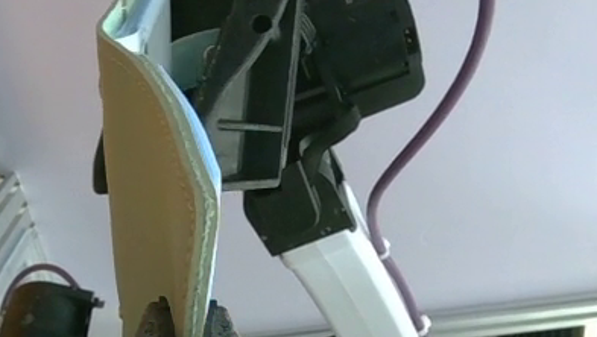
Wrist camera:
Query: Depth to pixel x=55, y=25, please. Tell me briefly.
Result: Relative to the camera, pixel x=55, y=25 sits at a depth of 699 mm.
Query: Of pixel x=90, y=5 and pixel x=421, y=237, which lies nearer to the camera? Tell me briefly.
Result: Of pixel x=421, y=237 and pixel x=90, y=5, the one nearer the lens is pixel x=90, y=5.
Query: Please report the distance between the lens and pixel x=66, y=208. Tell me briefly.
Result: The depth of pixel x=66, y=208 is 789 mm.
